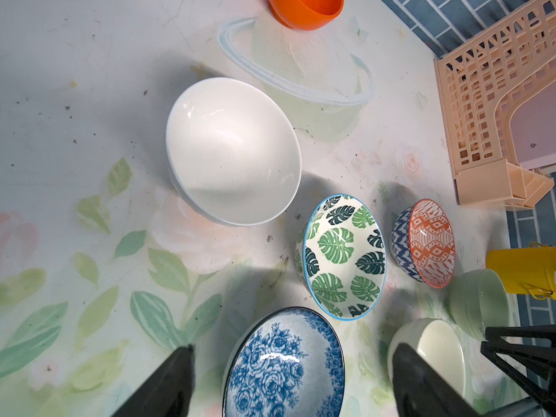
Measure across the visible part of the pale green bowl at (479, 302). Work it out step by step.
True size: about 10.6 cm
Edges: (451, 316), (505, 291)
Size in pixels = sqrt((505 - 451)^2 + (316 - 291)^2) = 60 px
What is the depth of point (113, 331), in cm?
19.8
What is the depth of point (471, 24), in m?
0.592
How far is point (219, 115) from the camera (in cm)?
24.1
